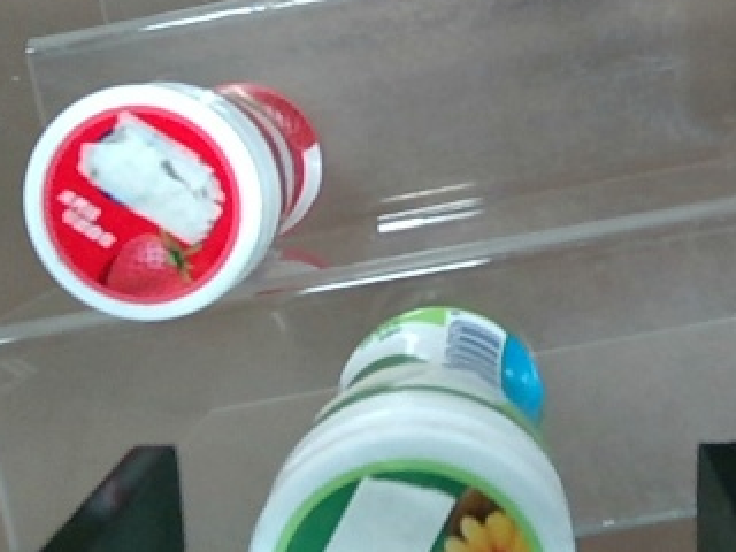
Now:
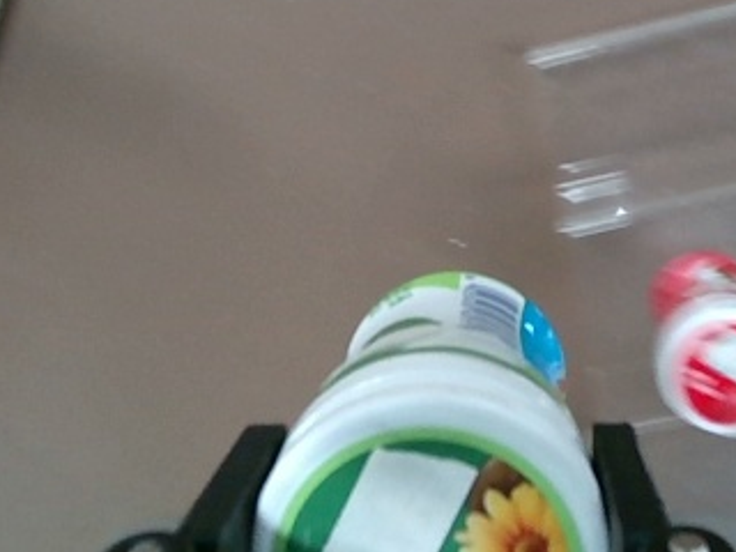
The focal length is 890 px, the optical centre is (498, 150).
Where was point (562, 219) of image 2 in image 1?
hidden
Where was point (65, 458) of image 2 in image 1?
out of view
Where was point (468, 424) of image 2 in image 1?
moved
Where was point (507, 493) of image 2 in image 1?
moved
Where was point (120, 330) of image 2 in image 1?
out of view
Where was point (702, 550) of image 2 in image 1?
on the gripper
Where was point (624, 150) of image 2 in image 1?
out of view
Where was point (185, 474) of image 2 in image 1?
out of view
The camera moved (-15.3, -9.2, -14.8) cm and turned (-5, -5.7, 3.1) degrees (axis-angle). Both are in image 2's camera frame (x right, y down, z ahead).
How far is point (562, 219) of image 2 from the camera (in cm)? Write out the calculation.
Match in image 1: hidden, so can't triangulate
Estimated depth ≈ 52.3 cm
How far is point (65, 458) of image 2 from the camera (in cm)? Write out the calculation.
Match in image 1: out of view, so can't triangulate
Estimated depth ≈ 58.1 cm
